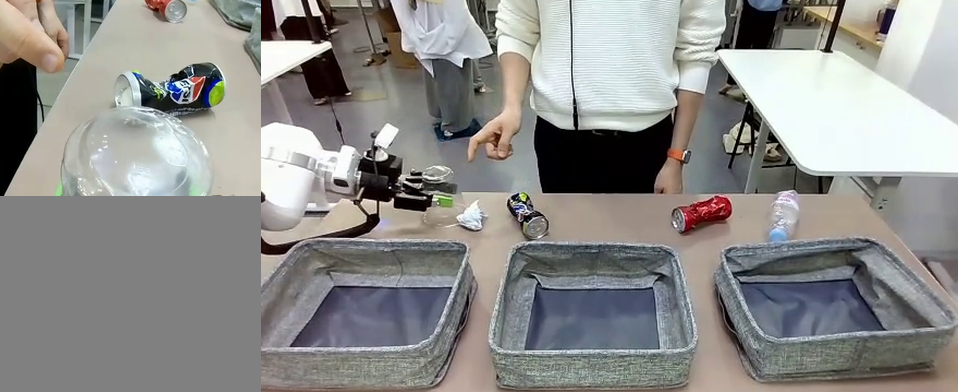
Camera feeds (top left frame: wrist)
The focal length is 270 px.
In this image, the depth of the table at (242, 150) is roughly 10.3 in.
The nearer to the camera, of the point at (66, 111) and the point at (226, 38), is the point at (66, 111).
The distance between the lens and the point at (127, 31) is 18.8 in.
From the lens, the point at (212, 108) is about 12.4 in away.
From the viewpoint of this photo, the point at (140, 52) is 16.3 in away.
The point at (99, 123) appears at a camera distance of 5.0 in.
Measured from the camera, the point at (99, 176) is 4.2 in away.
